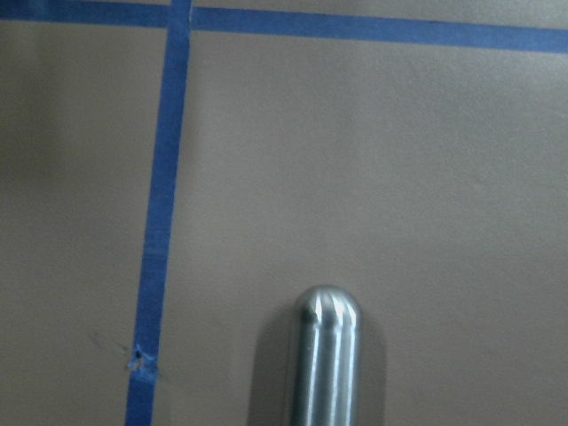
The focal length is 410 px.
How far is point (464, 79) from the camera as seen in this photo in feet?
0.52

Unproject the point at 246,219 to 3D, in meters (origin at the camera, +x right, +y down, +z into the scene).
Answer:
(-0.014, 0.002, 0.155)

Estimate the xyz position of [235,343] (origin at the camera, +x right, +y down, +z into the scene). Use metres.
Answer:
(-0.018, 0.047, 0.151)

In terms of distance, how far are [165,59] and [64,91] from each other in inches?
1.64

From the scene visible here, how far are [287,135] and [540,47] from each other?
0.10 m

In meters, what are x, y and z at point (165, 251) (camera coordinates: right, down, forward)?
(-0.045, 0.014, 0.155)

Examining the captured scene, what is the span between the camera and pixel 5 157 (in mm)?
159

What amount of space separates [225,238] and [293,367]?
52 mm

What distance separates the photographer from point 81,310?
6.04 inches

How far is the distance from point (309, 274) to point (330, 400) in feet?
0.14

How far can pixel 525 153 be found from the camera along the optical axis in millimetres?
155

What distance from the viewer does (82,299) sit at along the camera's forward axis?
0.15m

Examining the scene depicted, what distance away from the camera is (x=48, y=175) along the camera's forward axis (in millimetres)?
158

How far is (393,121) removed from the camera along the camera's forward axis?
0.514 feet

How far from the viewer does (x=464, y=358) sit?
0.15 metres

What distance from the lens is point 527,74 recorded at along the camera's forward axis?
157mm

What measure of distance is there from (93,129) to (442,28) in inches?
5.52

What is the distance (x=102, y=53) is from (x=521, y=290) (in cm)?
18.3
